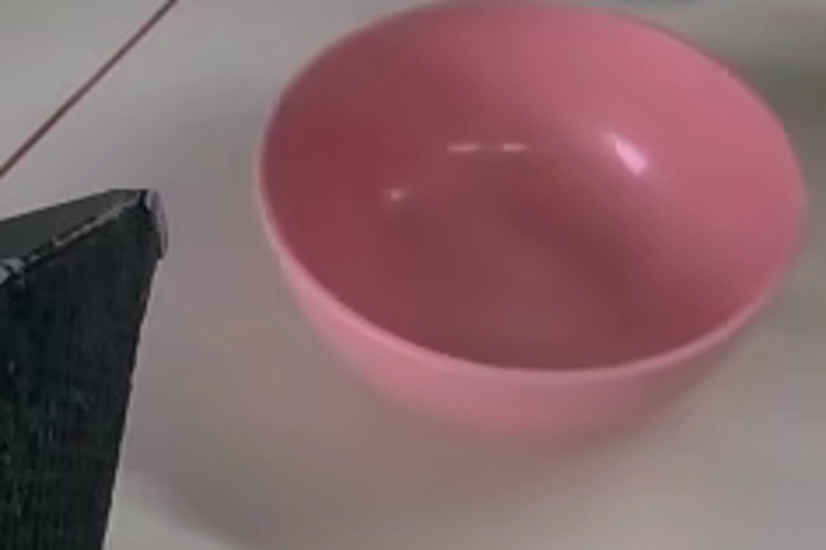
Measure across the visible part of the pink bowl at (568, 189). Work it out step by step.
Real size ~ 12.1 cm
Endpoints: (260, 189), (803, 189)
Size in the image = 803 - 260 = 543 px
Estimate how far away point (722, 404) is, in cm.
32.5
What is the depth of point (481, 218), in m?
0.357
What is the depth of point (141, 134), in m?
0.376
